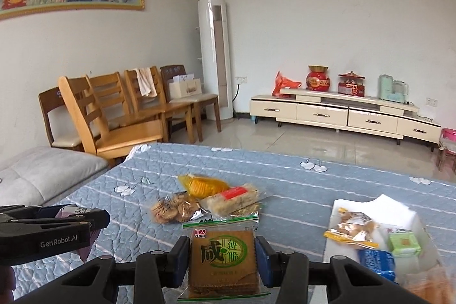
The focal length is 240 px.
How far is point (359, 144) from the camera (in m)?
2.070
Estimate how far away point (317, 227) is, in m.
0.349
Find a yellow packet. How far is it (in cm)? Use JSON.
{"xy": [199, 187], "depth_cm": 41.9}
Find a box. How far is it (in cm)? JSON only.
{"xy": [190, 87], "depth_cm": 232.2}
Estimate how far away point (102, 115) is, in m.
1.306
